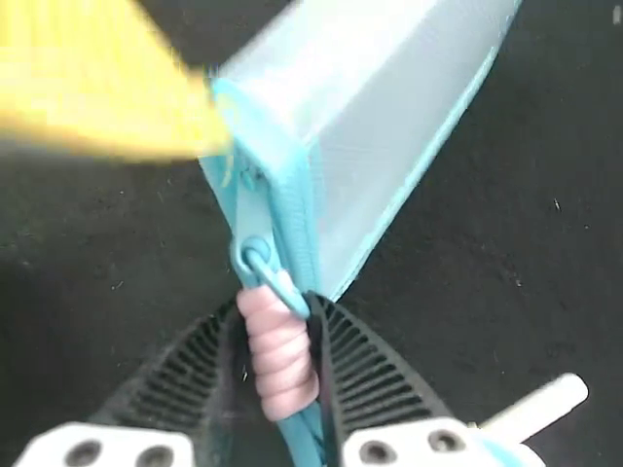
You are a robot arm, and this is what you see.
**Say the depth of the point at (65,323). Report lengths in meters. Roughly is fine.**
The depth is 0.18 m.

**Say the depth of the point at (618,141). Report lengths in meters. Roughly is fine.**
The depth is 0.26 m.

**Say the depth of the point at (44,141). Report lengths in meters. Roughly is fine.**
The depth is 0.19 m.

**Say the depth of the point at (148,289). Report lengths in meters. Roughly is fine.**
The depth is 0.19 m.

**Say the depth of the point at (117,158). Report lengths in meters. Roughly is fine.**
The depth is 0.20 m.

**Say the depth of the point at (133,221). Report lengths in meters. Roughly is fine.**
The depth is 0.19 m.

